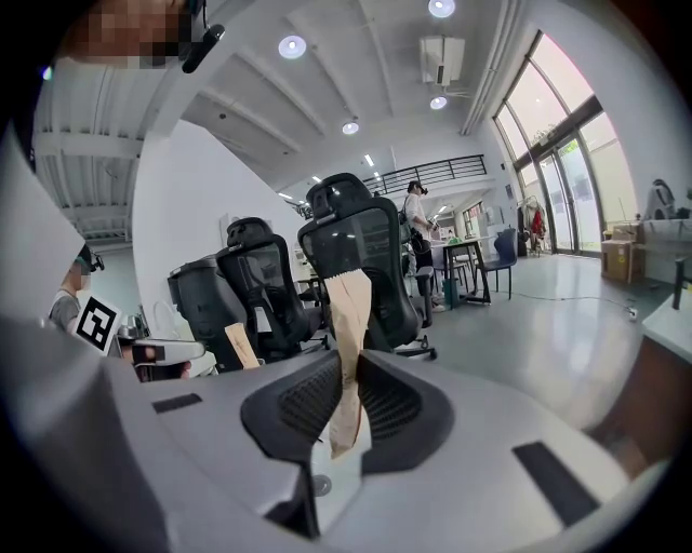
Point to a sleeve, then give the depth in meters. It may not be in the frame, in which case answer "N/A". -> x=348, y=325, 0.1 m
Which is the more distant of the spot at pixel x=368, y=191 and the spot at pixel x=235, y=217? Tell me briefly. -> The spot at pixel x=235, y=217 is further away.
